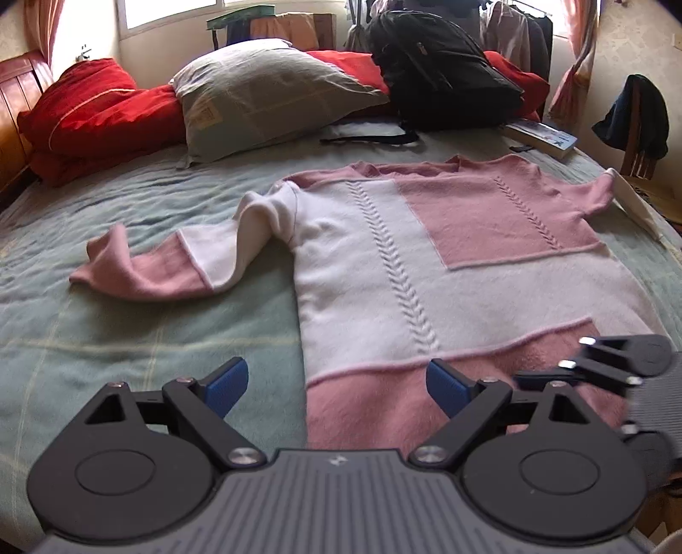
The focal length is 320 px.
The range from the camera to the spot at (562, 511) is 0.035 meters.
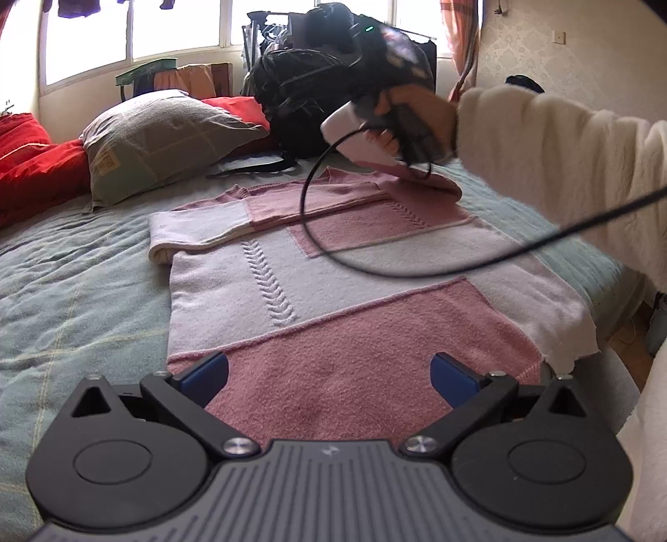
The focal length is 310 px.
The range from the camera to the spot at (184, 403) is 0.075 meters.
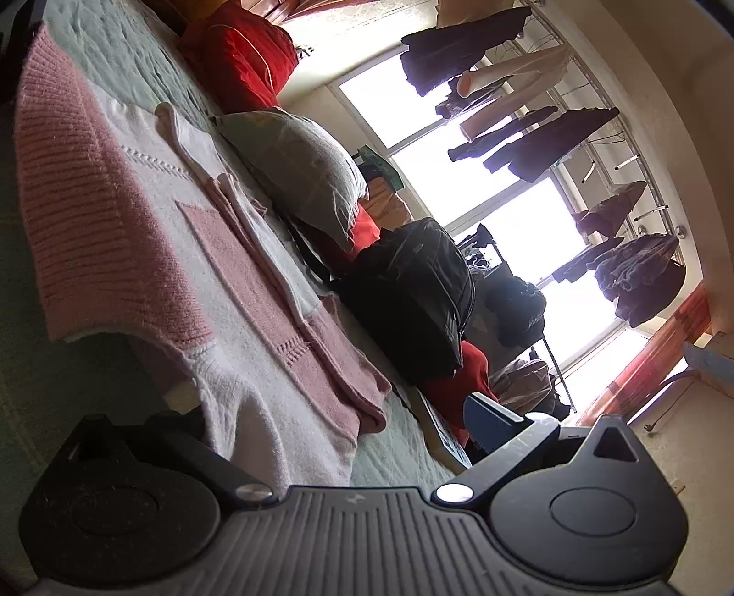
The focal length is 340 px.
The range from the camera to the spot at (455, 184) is 2.529 meters.
